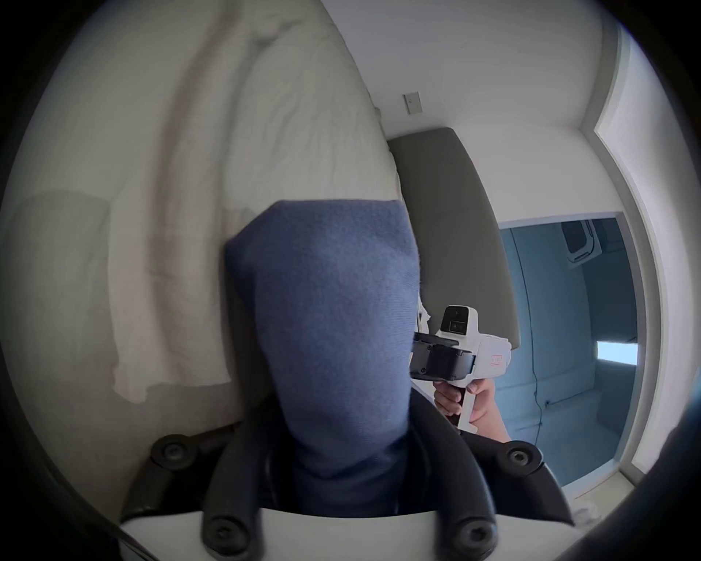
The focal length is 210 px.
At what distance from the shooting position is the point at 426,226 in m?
1.040

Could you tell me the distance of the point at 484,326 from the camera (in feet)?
2.729

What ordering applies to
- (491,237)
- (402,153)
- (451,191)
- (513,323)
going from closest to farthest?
1. (513,323)
2. (491,237)
3. (451,191)
4. (402,153)

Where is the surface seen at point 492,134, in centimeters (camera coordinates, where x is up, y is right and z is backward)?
(105.7, 102.2, -101.7)

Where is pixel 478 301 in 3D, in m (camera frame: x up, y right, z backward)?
(-0.097, 0.605, -0.866)

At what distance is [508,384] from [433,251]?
415.7 centimetres

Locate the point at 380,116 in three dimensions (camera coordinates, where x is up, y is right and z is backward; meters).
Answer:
(1.041, 0.185, -1.033)

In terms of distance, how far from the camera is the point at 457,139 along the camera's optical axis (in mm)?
1063

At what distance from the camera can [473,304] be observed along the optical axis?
2.866 feet

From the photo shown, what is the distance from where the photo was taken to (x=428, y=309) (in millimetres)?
960

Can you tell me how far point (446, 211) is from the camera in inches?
39.77

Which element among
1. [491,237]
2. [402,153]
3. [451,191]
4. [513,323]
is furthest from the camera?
[402,153]

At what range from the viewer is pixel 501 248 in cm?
86.6

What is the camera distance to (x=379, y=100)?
0.965 meters

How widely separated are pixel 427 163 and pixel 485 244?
24.64 inches

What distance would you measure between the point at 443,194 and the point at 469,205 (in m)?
0.159

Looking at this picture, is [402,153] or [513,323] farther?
[402,153]

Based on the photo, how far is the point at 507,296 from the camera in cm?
81.1

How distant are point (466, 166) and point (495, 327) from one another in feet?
3.045

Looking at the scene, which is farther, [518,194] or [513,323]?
[518,194]

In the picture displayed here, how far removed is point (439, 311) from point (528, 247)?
4704mm

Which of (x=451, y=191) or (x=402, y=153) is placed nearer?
(x=451, y=191)

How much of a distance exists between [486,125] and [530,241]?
4.181 metres
